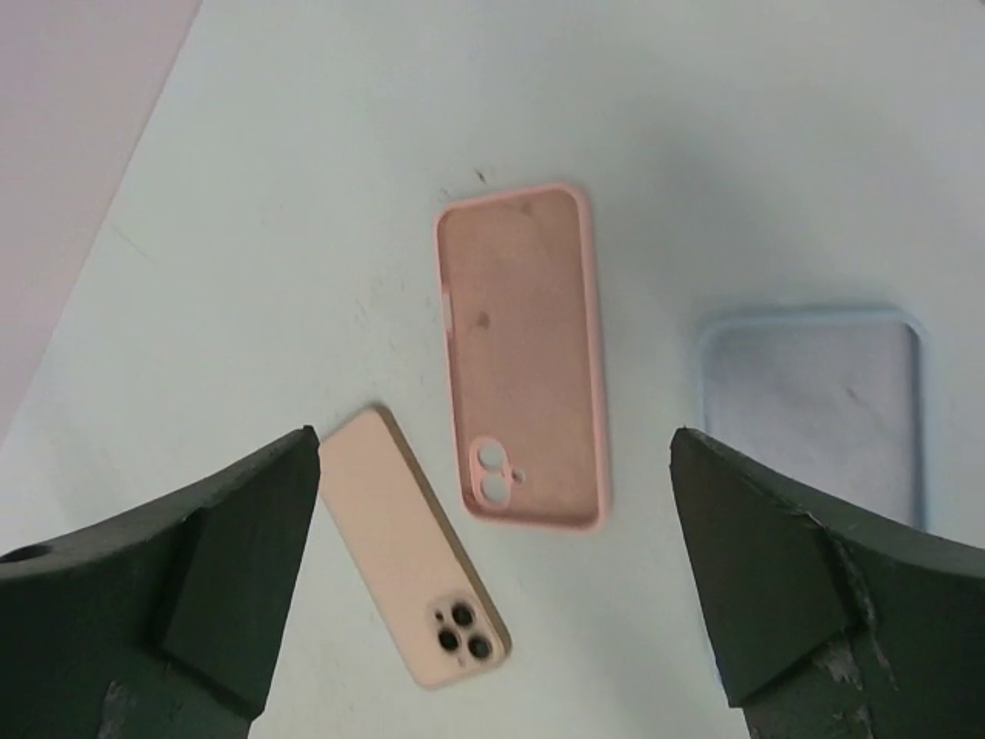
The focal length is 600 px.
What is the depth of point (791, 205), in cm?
22.6
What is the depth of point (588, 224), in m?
0.267
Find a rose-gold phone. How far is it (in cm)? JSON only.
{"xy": [439, 615], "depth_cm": 33.6}
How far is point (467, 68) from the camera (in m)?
0.287
